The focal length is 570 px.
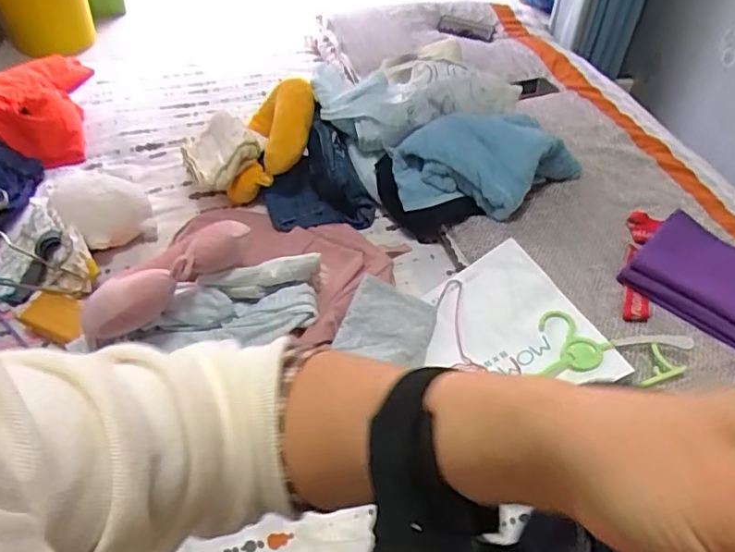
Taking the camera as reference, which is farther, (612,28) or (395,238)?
(612,28)

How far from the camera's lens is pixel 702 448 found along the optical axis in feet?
0.517

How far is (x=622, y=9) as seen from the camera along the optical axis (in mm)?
2287

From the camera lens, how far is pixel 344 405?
0.898ft

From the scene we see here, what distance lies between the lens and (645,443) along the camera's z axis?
6.67 inches

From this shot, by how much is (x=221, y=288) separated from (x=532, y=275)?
21.05 inches

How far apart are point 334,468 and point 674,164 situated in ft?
4.464

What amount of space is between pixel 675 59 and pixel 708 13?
161mm

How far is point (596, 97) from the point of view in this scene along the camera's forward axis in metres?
1.588

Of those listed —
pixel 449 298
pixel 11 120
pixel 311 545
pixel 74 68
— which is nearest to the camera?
pixel 311 545

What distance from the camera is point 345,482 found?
0.924 ft

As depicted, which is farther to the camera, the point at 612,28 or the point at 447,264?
the point at 612,28

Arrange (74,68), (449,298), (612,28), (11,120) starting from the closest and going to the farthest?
(449,298), (11,120), (74,68), (612,28)

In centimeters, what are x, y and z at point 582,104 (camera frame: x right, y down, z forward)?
(59.0, -47.1, 157.2)

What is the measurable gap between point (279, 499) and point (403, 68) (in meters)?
1.340

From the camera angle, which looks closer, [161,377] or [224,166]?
[161,377]

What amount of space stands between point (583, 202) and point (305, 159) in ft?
1.983

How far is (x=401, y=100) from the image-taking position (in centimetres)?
119.0

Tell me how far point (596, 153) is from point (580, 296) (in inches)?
20.65

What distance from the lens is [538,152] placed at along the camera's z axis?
46.49 inches

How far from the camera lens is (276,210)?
4.008 feet

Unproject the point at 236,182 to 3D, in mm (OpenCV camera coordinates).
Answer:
(-271, -193, 1184)

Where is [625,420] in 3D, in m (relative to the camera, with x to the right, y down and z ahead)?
(0.080, 0.045, 0.178)
